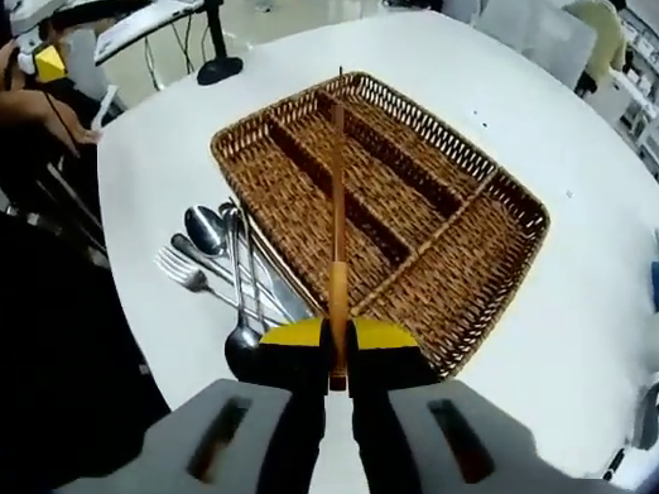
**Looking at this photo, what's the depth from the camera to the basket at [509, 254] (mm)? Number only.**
268

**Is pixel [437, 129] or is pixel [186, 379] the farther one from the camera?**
pixel [437, 129]

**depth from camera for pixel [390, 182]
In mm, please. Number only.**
307

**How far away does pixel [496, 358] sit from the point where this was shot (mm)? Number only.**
225

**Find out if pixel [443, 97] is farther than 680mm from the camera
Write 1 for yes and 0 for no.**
0

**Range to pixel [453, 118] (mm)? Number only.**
373

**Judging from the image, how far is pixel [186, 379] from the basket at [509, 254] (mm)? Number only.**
379

